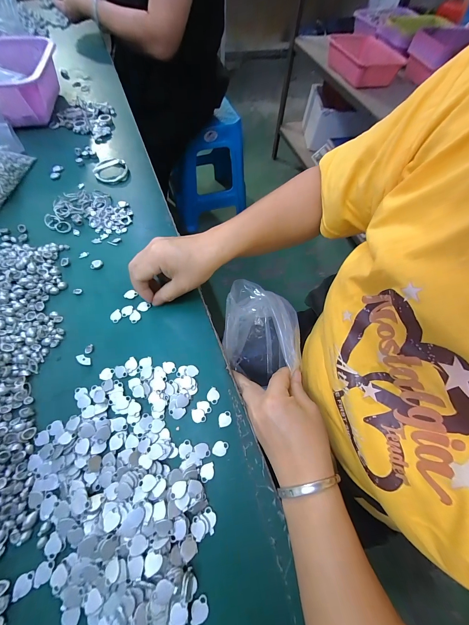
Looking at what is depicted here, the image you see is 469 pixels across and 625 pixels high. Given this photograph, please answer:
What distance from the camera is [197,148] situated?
1142 mm

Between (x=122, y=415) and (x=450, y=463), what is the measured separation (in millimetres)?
277

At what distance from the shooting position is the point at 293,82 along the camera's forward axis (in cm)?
175.2

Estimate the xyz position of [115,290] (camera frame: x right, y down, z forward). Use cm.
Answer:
(-16.3, -3.0, 33.0)

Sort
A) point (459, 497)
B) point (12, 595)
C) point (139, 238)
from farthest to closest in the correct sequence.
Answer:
point (139, 238), point (12, 595), point (459, 497)

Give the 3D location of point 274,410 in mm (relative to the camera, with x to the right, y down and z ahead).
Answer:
(38, 93, 230)

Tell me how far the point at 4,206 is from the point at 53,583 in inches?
19.79

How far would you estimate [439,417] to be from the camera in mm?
167

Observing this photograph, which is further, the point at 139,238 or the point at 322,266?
the point at 322,266

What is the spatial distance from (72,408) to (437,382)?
33.2 cm

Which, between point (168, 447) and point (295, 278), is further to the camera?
point (295, 278)

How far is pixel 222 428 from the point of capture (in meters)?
0.257

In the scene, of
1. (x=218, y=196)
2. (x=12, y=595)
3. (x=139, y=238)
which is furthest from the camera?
(x=218, y=196)

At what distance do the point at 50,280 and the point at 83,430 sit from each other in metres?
0.207

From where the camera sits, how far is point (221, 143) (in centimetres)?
102.7

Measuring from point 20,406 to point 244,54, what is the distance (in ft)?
8.472

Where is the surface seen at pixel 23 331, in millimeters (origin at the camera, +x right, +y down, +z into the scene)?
(-258, 24, 295)

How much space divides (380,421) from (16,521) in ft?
1.068

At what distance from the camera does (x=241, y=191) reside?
1228 mm

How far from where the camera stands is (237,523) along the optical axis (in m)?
0.223

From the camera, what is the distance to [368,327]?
0.216 metres

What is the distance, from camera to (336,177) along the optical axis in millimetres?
267

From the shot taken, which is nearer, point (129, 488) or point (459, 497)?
point (459, 497)
